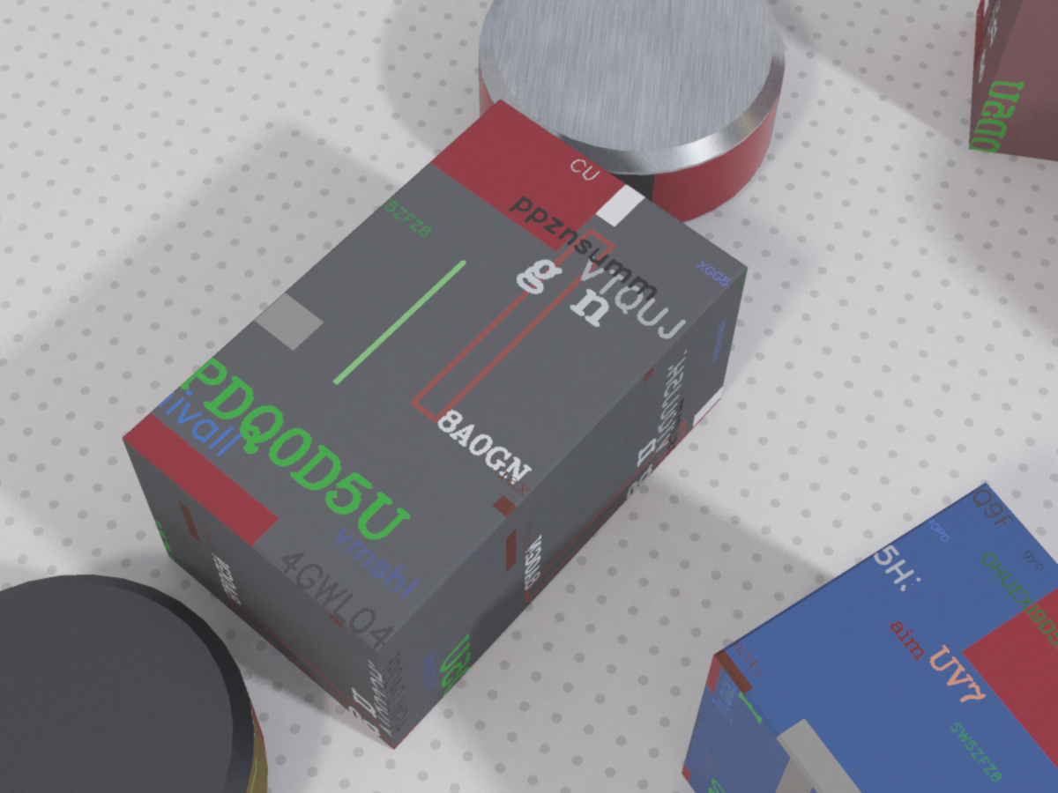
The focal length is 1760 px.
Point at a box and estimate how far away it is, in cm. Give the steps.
Location: (440, 415)
Edge pixels: (238, 615), (634, 190)
Apparent span = sqrt((634 - 238)**2 + (615 - 190)**2) = 581 px
Actual span ~ 14.0 cm
Distance from the camera = focal length * actual span / apparent span = 1760 * 14.0 / 581 = 42.4 cm
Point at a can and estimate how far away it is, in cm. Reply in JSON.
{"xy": [644, 88], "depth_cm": 47.6}
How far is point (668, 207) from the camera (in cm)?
48.2
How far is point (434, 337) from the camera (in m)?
0.402
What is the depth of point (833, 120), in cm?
51.6
